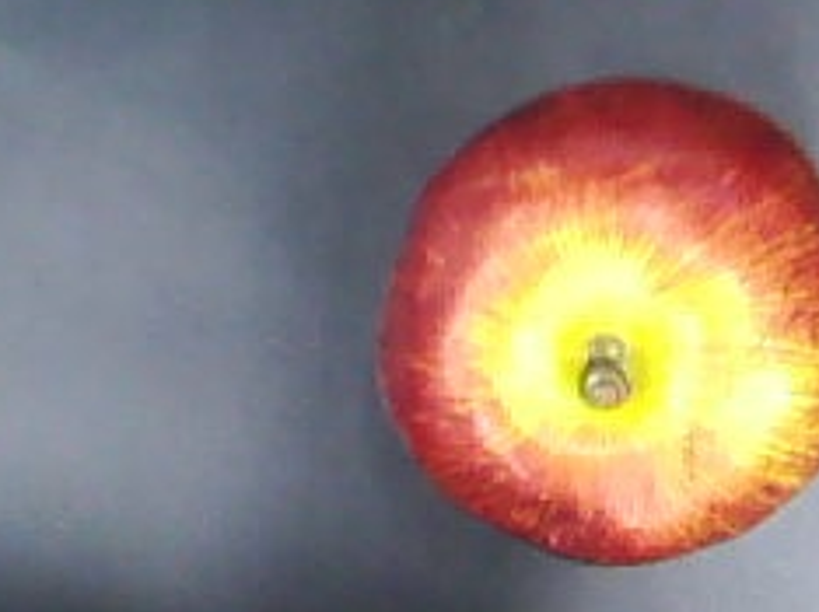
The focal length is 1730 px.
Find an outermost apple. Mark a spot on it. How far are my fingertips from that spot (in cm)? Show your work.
Where the fingertips would meet: at (399, 557), depth ≈ 12.0 cm
Outermost apple: at (621, 358), depth ≈ 24.1 cm
Forward = object depth − fingertip depth = 24.1 − 12.0 = 12.1 cm
Right of the fingertips ≈ 3.1 cm
Down from the fingertips ≈ 0.2 cm
Total distance = √(forward² + right² + down²) = √(12.1² + 3.1² + 0.2²) = 12.5 cm
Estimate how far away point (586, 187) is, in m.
0.244
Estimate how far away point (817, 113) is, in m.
0.317
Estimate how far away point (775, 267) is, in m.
0.241
